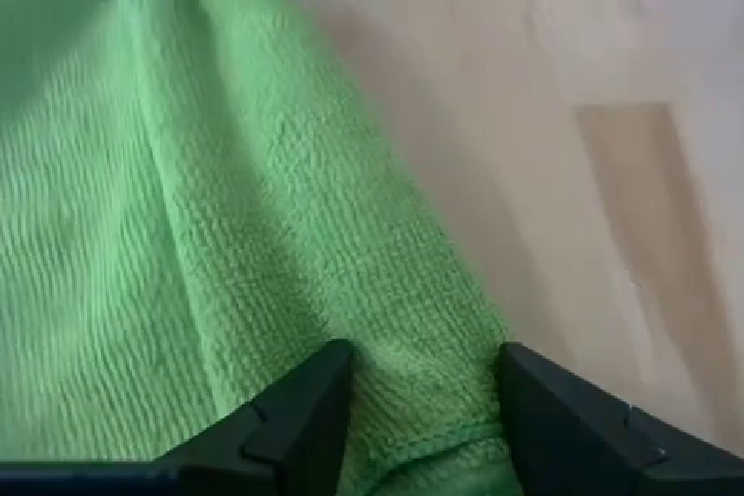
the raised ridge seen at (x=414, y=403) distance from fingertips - 1.2 centimeters
